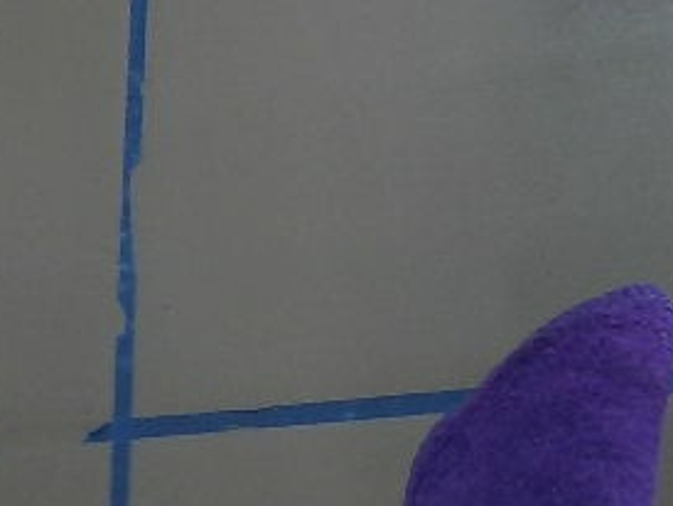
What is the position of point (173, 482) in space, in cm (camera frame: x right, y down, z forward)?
(-7.4, 10.6, 54.7)

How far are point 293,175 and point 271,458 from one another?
13.5cm

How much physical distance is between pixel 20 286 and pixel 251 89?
0.495 ft

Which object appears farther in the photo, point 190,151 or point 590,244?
point 190,151

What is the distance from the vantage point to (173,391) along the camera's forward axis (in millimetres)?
557

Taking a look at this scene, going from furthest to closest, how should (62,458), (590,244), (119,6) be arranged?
(119,6), (62,458), (590,244)

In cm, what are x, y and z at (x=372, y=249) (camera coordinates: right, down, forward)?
(1.7, -0.2, 54.2)

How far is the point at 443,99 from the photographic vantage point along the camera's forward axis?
54.7 cm

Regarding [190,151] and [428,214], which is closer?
[428,214]

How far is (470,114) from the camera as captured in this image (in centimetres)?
54.1

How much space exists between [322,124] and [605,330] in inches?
13.59

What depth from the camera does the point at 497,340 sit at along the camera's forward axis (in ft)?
1.68

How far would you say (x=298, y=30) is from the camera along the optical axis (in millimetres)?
580

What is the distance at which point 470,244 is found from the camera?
1.727 feet

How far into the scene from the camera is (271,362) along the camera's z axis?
54.5cm

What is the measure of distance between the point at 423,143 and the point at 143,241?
0.15m

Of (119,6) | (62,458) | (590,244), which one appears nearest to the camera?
(590,244)

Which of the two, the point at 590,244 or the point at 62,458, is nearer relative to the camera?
the point at 590,244

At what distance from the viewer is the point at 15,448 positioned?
577mm

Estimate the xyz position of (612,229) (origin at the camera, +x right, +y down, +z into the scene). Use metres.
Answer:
(0.125, -0.010, 0.506)

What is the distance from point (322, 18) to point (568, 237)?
0.562 ft

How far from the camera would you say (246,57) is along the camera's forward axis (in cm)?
58.5

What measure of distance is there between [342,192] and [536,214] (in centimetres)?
9.6
